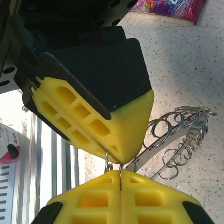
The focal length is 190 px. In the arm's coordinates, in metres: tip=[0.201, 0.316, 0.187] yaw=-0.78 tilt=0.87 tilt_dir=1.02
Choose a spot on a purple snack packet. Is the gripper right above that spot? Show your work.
Purple snack packet: pixel (177, 1)
Going straight down, the gripper lands at: (157, 184)
Error right in the picture ≈ 0.057 m
Error up in the picture ≈ 0.278 m
Picture right, in the arm's axes = (cos(yaw), sin(yaw)) = (cos(-0.78), sin(-0.78)) = (0.711, -0.703)
Picture up, in the arm's axes = (-sin(yaw), cos(yaw)) = (0.703, 0.711)
Move = error right × picture right + error up × picture up = 0.057 × (0.711, -0.703) + 0.278 × (0.703, 0.711) = (0.236, 0.158) m
New position = tip + move = (0.201, 0.316) + (0.236, 0.158) = (0.437, 0.474) m
Length of the move = √(0.236² + 0.158²) = 0.284 m
Lined up (within 0.02 m)? 0.284 ≥ 0.02, so no
